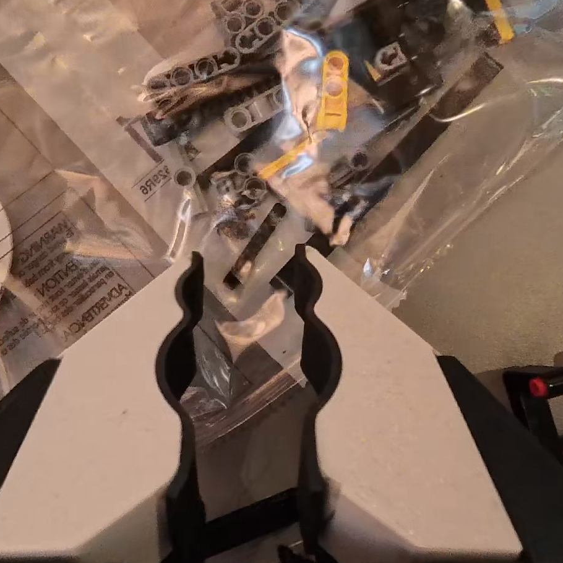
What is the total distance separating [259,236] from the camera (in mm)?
159

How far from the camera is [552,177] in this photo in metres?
0.174

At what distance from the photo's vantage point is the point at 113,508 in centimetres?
6.4

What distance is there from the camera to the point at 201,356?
0.509 ft

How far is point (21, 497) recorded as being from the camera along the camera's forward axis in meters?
0.065

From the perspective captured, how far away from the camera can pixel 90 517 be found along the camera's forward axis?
63mm

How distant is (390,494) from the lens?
6.9cm
